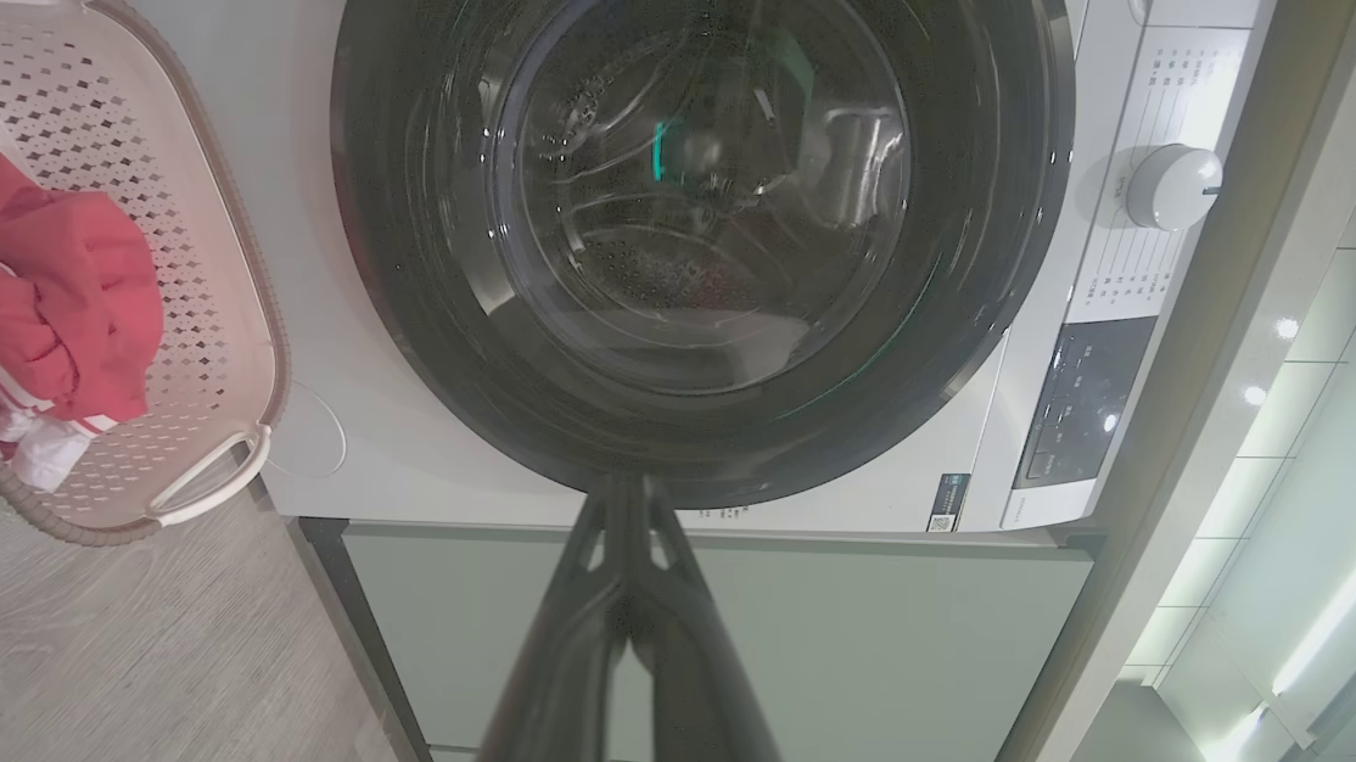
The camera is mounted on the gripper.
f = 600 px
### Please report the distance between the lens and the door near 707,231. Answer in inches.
18.9 inches.

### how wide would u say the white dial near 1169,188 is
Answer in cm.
6.1 centimetres.

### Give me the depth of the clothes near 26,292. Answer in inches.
12.8 inches.

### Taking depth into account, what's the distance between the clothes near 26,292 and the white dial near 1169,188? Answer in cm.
72.8 centimetres.

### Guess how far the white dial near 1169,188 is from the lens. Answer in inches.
15.5 inches.

